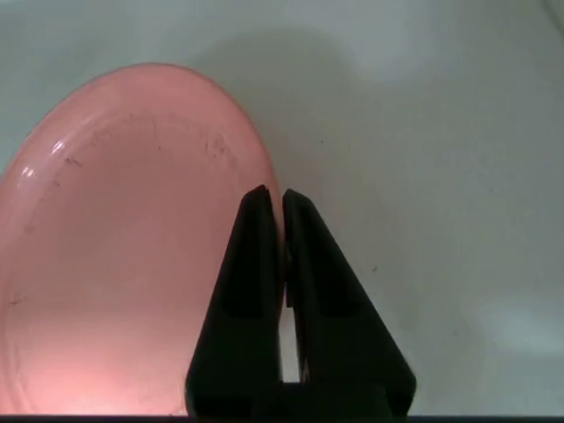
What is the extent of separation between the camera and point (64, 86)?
0.810ft

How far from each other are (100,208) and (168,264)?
0.045m

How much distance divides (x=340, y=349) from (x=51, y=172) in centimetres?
16.4

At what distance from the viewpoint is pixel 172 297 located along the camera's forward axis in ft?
0.485

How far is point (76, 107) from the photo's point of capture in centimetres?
16.7

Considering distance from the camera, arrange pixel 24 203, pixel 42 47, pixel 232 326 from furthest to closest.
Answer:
pixel 42 47 > pixel 24 203 > pixel 232 326

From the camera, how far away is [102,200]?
0.165 metres

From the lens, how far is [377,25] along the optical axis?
0.185 m

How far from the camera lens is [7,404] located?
15.2 cm

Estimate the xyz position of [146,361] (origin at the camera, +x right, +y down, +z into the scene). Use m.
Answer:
(-0.054, 0.059, 0.145)

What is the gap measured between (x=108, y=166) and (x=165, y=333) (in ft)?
0.254

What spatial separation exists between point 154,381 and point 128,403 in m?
0.015

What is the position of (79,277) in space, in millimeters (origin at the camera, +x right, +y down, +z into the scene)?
(-92, 30, 164)

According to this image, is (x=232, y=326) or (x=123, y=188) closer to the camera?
(x=232, y=326)

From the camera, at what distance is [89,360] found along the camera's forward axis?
0.153 m

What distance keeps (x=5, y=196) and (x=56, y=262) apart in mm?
43

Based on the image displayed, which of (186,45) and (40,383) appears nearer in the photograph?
(40,383)

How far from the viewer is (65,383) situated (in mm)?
153

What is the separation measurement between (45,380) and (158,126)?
0.394ft

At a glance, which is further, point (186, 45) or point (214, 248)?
point (186, 45)

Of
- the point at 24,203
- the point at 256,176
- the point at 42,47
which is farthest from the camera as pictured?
the point at 42,47

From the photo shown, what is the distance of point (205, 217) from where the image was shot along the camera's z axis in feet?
0.476

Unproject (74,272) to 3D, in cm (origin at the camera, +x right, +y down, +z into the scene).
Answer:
(-9.5, 2.8, 16.5)
